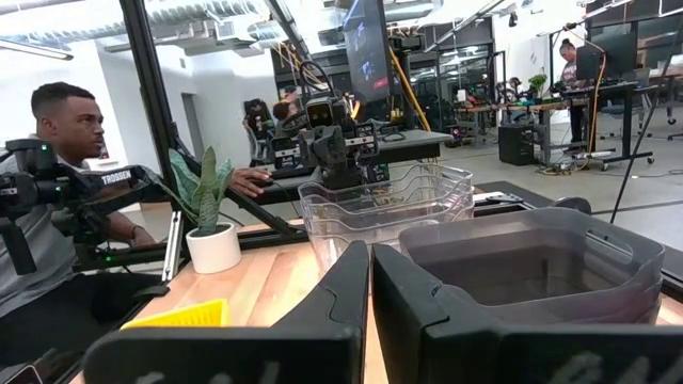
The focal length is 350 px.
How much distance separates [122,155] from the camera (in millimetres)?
4218

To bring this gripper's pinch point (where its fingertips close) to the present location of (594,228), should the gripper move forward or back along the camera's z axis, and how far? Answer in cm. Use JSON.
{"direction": "forward", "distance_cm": 23.9}

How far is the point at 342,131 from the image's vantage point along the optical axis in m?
0.582

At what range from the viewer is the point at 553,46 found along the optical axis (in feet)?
14.676

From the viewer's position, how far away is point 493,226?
0.397m

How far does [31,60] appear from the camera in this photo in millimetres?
3783

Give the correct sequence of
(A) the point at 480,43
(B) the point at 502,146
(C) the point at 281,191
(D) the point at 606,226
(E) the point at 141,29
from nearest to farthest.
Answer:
1. (D) the point at 606,226
2. (E) the point at 141,29
3. (C) the point at 281,191
4. (B) the point at 502,146
5. (A) the point at 480,43

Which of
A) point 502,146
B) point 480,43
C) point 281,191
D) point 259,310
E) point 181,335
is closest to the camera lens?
point 181,335

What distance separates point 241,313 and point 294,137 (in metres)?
0.298

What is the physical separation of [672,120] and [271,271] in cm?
555.5

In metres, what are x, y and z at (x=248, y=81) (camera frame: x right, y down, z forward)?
(-1.270, -1.572, 4.776)

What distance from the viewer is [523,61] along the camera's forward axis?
4916mm

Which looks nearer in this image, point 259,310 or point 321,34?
point 259,310

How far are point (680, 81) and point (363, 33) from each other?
471.8cm

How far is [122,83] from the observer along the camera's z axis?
13.953 feet

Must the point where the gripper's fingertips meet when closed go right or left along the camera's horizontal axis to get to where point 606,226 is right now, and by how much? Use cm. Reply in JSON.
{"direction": "right", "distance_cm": 24.9}

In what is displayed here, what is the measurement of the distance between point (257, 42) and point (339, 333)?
520.2 cm

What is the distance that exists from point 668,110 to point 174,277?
18.802 feet

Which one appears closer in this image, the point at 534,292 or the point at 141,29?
the point at 534,292

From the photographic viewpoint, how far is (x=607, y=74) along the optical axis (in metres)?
3.675

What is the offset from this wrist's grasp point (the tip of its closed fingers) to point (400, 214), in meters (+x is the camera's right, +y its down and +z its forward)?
(0.076, 0.010, 0.380)

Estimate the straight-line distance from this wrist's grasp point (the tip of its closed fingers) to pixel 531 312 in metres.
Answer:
0.221

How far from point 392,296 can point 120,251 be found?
899 millimetres

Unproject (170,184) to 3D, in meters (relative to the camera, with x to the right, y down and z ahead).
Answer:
(-0.343, -0.022, 0.696)

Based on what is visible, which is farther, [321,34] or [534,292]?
[321,34]

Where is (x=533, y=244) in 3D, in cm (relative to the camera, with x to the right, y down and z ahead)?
(22.4, 5.8, 39.8)

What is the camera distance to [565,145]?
3810 millimetres
